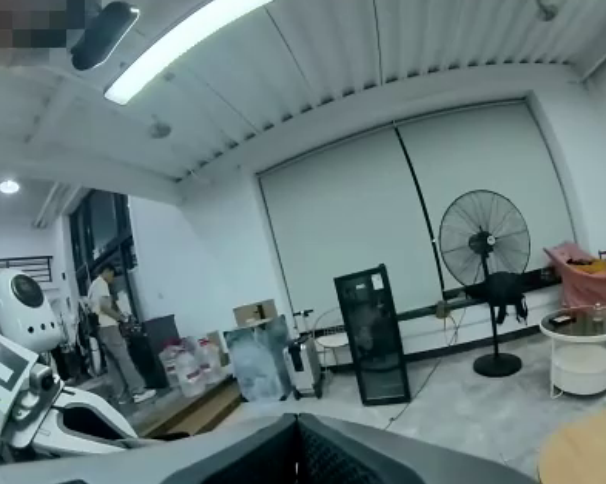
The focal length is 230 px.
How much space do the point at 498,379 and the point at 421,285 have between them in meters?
1.25

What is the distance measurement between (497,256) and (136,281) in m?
5.19

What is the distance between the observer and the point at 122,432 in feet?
0.49

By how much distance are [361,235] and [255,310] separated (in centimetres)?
150.7

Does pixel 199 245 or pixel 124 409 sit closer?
pixel 124 409

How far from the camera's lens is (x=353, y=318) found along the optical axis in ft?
5.27

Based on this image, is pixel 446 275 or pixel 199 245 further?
pixel 199 245

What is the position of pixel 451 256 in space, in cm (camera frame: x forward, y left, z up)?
(168.9, -117.7, -7.0)

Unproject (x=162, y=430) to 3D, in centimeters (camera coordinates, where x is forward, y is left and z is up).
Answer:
(136.5, 124.0, -155.6)

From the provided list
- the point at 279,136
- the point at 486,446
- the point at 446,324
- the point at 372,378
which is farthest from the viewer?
the point at 279,136

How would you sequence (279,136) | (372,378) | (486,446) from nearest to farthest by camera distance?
(486,446) < (372,378) < (279,136)

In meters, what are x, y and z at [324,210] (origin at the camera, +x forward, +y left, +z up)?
(2.777, -0.252, 0.375)

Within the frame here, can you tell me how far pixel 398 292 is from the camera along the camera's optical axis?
2.43 meters

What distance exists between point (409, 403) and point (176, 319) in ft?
10.53

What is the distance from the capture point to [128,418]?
141.7 cm

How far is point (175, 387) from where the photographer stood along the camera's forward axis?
2.09 meters

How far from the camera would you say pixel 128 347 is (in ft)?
7.65

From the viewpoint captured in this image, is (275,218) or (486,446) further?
(275,218)

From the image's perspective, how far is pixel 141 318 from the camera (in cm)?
364.1

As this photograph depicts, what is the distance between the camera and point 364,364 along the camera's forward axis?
1539 millimetres

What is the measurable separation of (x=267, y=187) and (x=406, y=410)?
2844 millimetres

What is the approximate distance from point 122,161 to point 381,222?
3.00 m

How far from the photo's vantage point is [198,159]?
286.7 cm
